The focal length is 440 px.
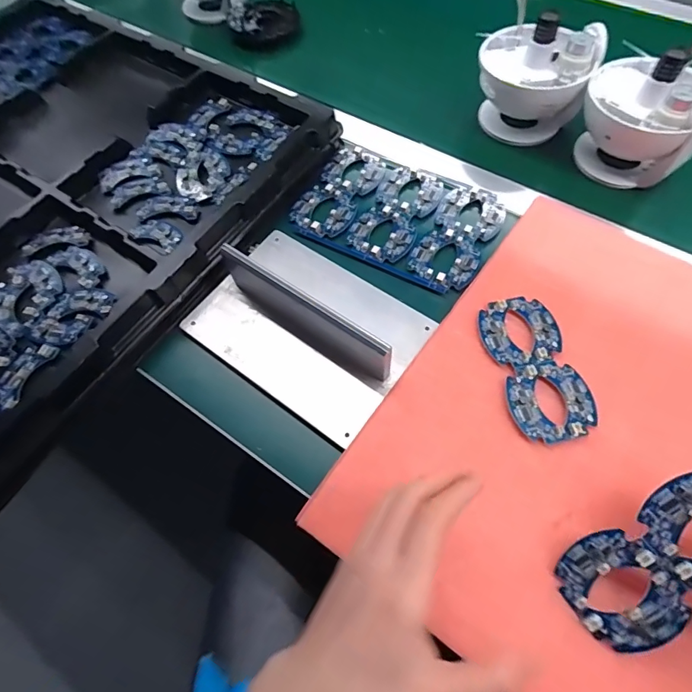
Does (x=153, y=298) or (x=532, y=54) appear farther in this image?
(x=532, y=54)

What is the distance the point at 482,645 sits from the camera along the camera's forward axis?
0.968ft

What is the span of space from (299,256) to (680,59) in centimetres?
38.7

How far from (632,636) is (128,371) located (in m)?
0.42

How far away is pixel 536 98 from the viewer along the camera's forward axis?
45.6 centimetres

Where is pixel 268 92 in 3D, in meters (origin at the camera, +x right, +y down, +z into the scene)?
(-0.088, -0.287, 0.499)

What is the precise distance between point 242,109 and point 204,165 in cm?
9.6

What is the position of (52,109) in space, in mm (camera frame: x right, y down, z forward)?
(-373, -301, 559)

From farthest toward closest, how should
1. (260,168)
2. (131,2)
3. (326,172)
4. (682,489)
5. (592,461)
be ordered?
(131,2), (326,172), (260,168), (592,461), (682,489)

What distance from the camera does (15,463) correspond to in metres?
0.35

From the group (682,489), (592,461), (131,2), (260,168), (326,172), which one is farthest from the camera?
(131,2)

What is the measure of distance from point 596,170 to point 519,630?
46.2 cm

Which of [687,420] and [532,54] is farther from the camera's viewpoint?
[532,54]

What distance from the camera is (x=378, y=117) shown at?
0.62 m

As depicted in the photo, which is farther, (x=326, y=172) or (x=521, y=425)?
(x=326, y=172)

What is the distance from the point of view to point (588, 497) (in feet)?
1.06

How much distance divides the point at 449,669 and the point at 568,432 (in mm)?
193

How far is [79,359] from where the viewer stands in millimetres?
358

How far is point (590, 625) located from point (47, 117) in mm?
757

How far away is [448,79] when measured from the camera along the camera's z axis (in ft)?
2.12

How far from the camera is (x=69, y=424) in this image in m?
0.37

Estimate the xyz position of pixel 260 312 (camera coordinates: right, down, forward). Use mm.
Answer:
(-80, -32, 416)

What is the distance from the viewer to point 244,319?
409 mm
